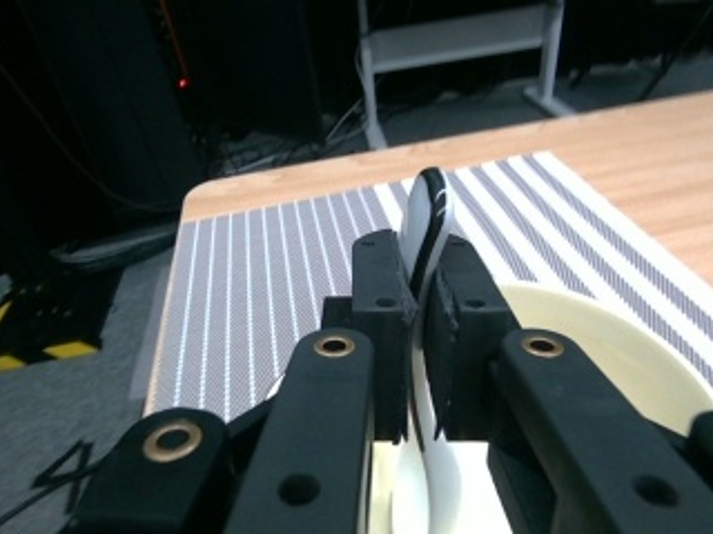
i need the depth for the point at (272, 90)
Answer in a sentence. The point at (272, 90) has a depth from the camera of 1695 mm.
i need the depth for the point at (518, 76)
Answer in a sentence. The point at (518, 76) has a depth from the camera of 2198 mm.
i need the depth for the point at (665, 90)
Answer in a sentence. The point at (665, 90) has a depth from the camera of 1964 mm.
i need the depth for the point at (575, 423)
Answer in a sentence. The point at (575, 423) has a depth from the camera of 57 mm.
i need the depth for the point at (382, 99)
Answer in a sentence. The point at (382, 99) has a depth from the camera of 2121 mm.
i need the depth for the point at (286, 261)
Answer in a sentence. The point at (286, 261) has a depth from the camera of 322 mm.
